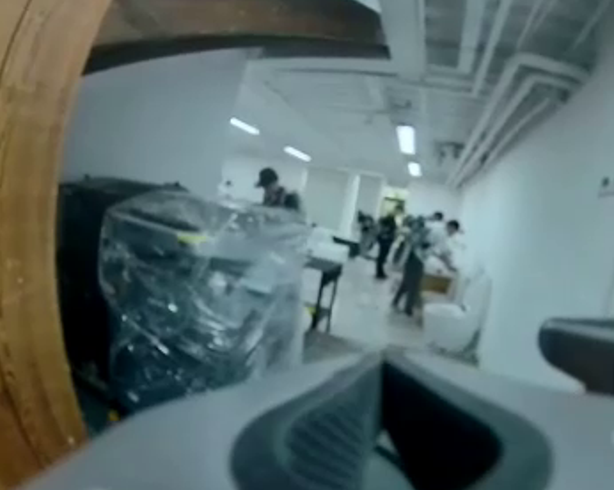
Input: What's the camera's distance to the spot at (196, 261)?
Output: around 651 mm
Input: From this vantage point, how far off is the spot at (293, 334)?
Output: around 1086 mm
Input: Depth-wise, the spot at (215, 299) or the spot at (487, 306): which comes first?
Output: the spot at (215, 299)
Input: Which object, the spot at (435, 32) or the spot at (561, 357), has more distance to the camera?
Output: the spot at (435, 32)
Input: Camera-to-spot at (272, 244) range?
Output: around 851 mm
